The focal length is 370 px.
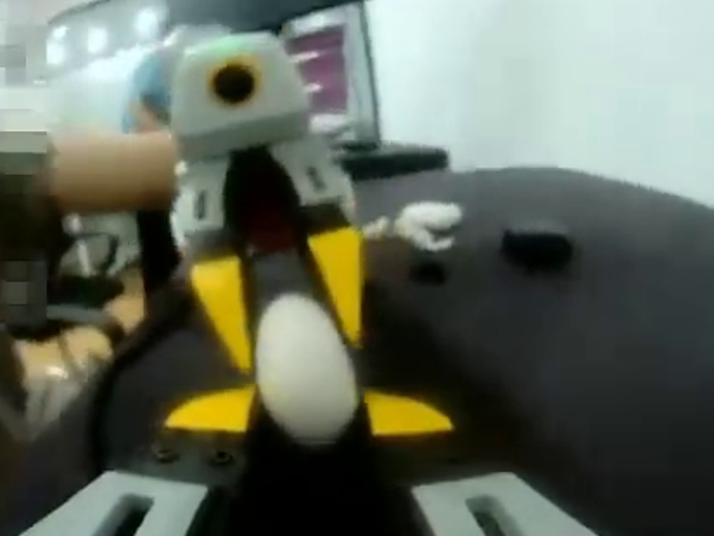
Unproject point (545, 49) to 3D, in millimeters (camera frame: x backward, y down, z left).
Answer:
(-656, -481, -456)

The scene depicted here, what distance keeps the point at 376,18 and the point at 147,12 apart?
195.2 centimetres

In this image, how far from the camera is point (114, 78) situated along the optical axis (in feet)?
7.22

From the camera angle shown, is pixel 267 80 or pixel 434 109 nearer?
pixel 267 80

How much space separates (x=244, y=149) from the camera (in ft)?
0.62

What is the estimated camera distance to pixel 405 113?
175.8cm

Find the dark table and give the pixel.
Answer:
(656, 329)

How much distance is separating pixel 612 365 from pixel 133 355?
0.807 feet

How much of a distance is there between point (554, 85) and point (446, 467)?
873 mm

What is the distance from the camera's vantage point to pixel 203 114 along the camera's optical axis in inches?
6.51

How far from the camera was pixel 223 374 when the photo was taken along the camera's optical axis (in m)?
0.16

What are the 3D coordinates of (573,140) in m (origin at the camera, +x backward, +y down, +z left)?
(-0.678, -0.262, -0.490)

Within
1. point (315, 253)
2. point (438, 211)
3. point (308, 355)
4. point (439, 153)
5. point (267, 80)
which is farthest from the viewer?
point (439, 153)

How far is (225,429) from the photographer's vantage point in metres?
0.08

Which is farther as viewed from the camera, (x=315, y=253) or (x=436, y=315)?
(x=436, y=315)

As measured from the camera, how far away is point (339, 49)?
69.1cm

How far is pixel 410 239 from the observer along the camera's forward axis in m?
0.33

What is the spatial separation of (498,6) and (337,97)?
1.811 ft

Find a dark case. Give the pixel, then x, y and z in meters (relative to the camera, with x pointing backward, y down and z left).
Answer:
(536,248), at (-0.257, -0.012, -0.138)
